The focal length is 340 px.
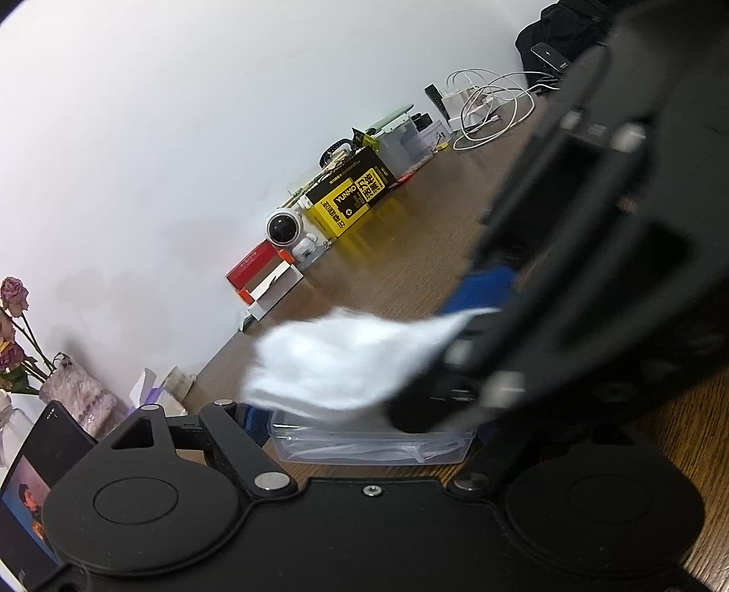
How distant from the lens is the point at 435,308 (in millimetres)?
250

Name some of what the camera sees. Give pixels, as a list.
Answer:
- clear container [369,444]

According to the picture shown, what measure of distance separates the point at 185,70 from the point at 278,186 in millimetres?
377

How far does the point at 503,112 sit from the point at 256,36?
62.6 centimetres

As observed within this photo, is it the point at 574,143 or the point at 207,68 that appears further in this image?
the point at 207,68

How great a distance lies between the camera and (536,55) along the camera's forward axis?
517mm

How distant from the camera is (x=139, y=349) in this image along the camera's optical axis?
0.59 metres

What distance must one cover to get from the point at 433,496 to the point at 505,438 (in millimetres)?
32

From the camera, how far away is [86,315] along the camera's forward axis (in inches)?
20.89

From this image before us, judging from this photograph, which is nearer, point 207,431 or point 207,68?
point 207,431

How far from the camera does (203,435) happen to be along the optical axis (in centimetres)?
9.7

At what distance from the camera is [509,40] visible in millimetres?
973

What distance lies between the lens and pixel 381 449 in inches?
5.02

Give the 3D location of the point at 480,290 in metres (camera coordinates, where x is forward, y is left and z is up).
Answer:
(0.104, -0.033, 0.003)

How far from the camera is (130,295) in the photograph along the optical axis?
1.899 ft

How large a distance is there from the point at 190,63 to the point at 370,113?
470 millimetres

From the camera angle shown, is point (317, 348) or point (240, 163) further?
point (240, 163)

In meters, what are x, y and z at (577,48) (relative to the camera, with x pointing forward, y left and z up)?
(0.807, -0.739, 0.914)
